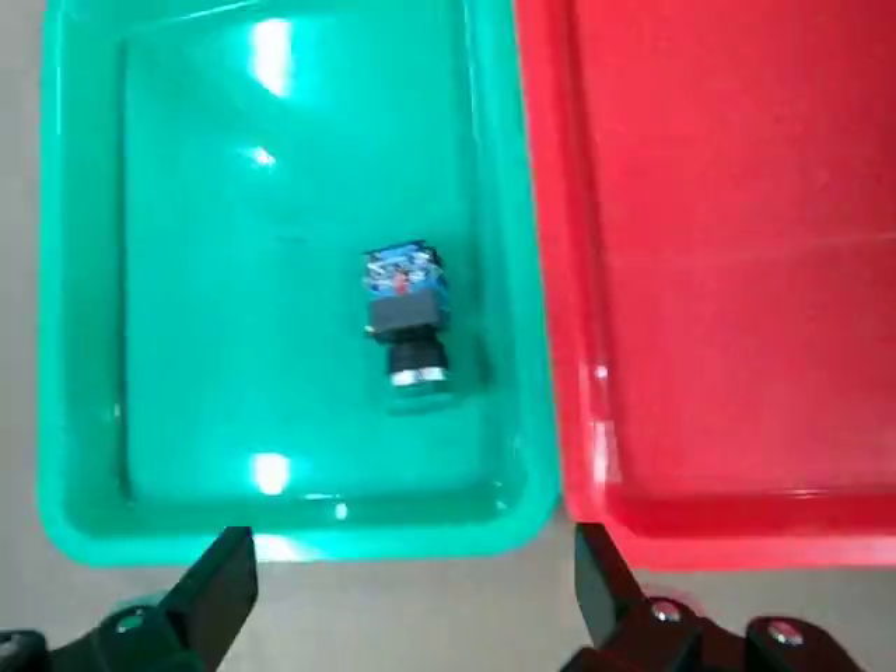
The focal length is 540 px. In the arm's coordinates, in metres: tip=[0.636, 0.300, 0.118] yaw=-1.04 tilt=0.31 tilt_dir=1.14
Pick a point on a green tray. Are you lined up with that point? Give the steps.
Green tray: pixel (212, 336)
Spot straight below the gripper: (474, 480)
Offset right in the picture ≈ -0.145 m
Offset up in the picture ≈ 0.075 m
Picture right, in the arm's axes = (cos(yaw), sin(yaw)) = (cos(-1.04), sin(-1.04)) = (0.506, -0.862)
Picture up, in the arm's axes = (-sin(yaw), cos(yaw)) = (0.862, 0.506)
Move = offset right · picture right + offset up · picture up = -0.145 · (0.506, -0.862) + 0.075 · (0.862, 0.506) = (-0.009, 0.163) m
Goal = tip + move = (0.636, 0.300) + (-0.009, 0.163) = (0.627, 0.463) m
Distance to move = √((-0.009)² + 0.163²) = 0.163 m
Lined up (within 0.02 m)? 0.163 ≥ 0.02, so no
